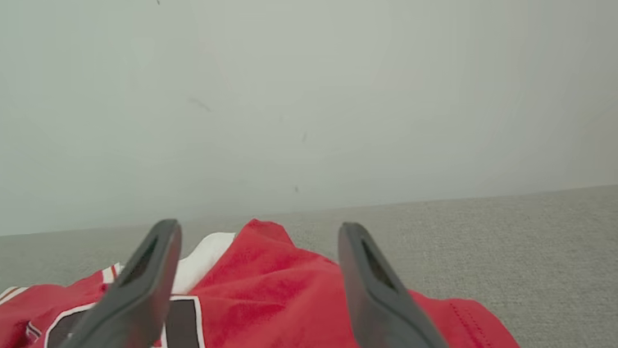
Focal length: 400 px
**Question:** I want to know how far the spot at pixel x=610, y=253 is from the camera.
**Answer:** 12.0in.

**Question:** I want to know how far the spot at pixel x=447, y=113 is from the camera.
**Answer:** 24.1in.

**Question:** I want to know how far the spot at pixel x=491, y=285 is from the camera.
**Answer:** 11.2in.

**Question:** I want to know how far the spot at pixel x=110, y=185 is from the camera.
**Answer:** 28.3in.

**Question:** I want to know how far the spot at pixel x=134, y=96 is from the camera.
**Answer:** 25.0in.

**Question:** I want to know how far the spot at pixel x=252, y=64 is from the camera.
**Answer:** 23.6in.

